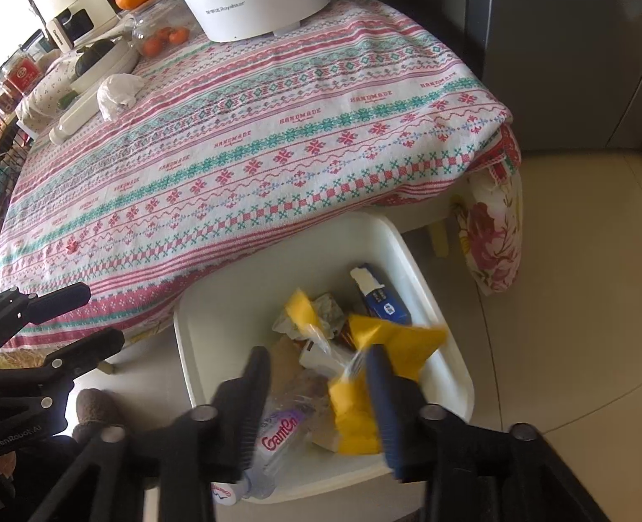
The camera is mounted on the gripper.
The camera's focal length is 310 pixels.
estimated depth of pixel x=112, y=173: 33 cm
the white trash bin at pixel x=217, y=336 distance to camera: 32 cm
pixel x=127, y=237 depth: 28 cm
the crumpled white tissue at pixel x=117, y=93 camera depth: 37 cm
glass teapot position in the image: not in the image
